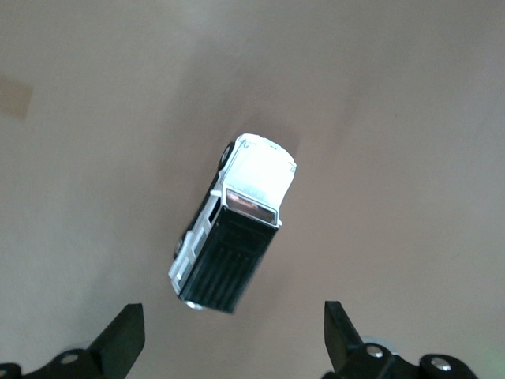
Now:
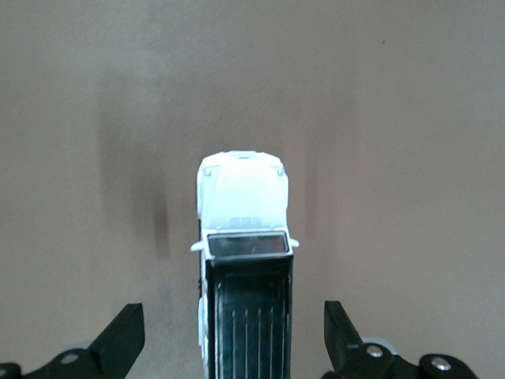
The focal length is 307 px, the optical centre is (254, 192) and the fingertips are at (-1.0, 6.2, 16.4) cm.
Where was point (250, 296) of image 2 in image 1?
[238, 242]
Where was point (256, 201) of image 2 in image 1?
[268, 182]
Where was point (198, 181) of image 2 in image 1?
[235, 147]
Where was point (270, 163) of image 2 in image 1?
[288, 159]
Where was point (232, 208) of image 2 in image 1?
[250, 178]
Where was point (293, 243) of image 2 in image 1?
[279, 222]
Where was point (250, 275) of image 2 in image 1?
[245, 229]
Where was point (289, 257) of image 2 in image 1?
[276, 229]
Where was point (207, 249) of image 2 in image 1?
[224, 198]
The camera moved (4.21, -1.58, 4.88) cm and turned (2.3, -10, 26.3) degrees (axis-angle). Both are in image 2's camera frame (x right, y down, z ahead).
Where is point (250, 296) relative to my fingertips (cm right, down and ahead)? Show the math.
Match in image 1: (238, 242)
Lens distortion: small
Corrected for the turn = (238, 242) rotated by (-2.3, 10, -26.3) degrees = (317, 245)
Parallax in x = 317 − 250 = 67 px
Pixels from centre = 317 − 254 = 63 px
Depth = (focal length × move right − pixels from centre × move ahead) ÷ parallax = (307 × 4.21 − 63 × 4.88) ÷ 67 = (1292.47 − 307.44) ÷ 67 = 985.03 ÷ 67 = 14.7 cm
Right of the camera = (x − centre x) × depth ÷ focal length = (250 − 254) × 14.7 ÷ 307 = -0.2 cm
Down from the camera = (y − centre y) × depth ÷ focal length = (296 − 192) × 14.7 ÷ 307 = 5.0 cm
Offset = (right, down, depth) − fingertips = (-0.2, 5.0, 14.7) − (-1.0, 6.2, 16.4) = (0.8, -1.2, -1.7) cm
Would closing now pinch that exact spot? maybe
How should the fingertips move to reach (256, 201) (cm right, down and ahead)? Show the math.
Match in image 1: (268, 182)
Lens distortion: small
Corrected for the turn = (268, 182) rotated by (-2.3, 10, -26.3) degrees = (317, 176)
Parallax in x = 317 − 256 = 61 px
Pixels from centre = 317 − 254 = 63 px
Depth = (focal length × move right − pixels from centre × move ahead) ÷ parallax = (307 × 4.21 − 63 × 4.88) ÷ 61 = (1292.47 − 307.44) ÷ 61 = 985.03 ÷ 61 = 16.1 cm
Right of the camera = (x − centre x) × depth ÷ focal length = (256 − 254) × 16.1 ÷ 307 = 0.1 cm
Down from the camera = (y − centre y) × depth ÷ focal length = (201 − 192) × 16.1 ÷ 307 = 0.5 cm
Offset = (right, down, depth) − fingertips = (0.1, 0.5, 16.1) − (-1.0, 6.2, 16.4) = (1.1, -5.7, -0.3) cm
Would closing now pinch that exact spot? no
